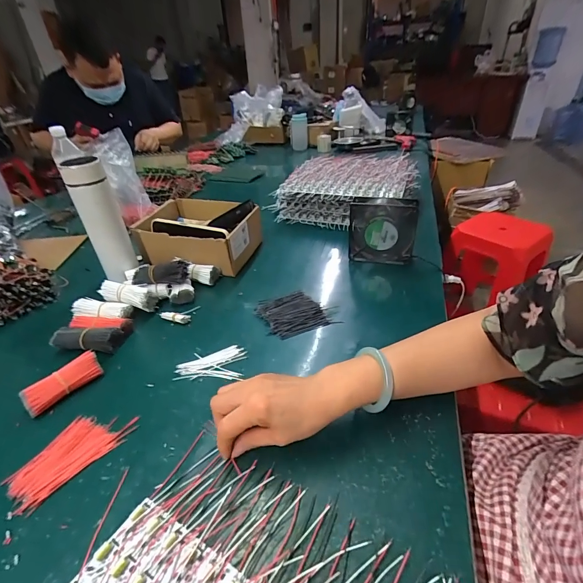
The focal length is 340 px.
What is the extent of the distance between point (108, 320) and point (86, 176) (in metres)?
0.227

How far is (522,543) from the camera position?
0.986 ft

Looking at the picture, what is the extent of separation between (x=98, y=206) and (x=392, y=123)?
1.471 metres

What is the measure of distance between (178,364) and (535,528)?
42.7 centimetres

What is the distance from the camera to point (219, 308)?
0.583 meters

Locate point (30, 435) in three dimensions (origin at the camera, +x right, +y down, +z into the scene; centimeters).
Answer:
(-30.3, 16.7, 39.0)

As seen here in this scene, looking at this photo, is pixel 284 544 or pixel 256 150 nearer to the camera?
pixel 284 544

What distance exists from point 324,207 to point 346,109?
1.124 metres

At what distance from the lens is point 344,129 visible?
159.9 centimetres

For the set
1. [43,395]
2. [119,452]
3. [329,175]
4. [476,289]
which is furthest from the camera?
[476,289]

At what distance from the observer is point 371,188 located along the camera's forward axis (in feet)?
2.541

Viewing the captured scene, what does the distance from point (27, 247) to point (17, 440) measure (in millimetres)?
539

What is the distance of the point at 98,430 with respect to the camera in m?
0.387

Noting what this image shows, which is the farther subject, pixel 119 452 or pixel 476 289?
pixel 476 289

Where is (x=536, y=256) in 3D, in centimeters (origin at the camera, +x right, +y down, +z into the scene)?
(91.2, -13.0, 125.4)

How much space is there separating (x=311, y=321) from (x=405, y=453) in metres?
0.234

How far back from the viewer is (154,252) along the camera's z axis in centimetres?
69.3

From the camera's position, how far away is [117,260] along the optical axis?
0.620 metres

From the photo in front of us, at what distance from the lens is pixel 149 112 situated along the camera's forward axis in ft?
4.981

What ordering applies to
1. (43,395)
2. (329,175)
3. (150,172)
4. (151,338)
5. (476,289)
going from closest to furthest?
(43,395) < (151,338) < (329,175) < (150,172) < (476,289)

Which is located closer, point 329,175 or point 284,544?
point 284,544

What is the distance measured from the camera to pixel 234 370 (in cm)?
46.1

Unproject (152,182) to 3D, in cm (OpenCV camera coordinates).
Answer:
(-39.6, -31.0, 95.6)
